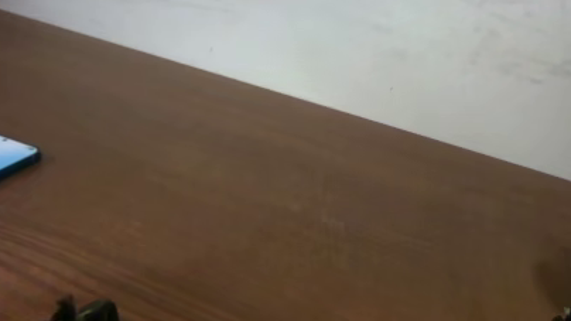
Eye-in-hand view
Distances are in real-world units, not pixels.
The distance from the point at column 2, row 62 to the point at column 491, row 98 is 0.611 m.
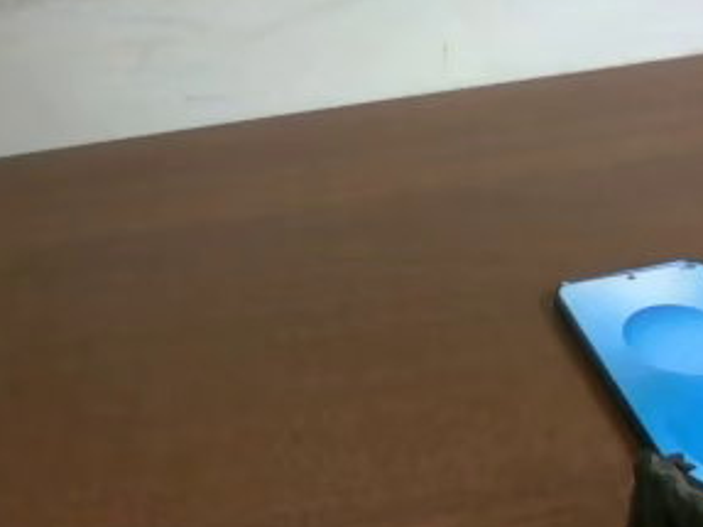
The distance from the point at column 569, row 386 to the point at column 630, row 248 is 0.112 m.
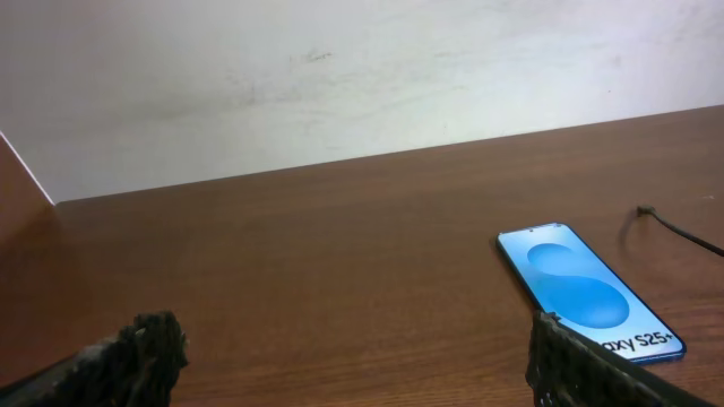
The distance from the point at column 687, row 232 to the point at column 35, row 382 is 0.472 m.
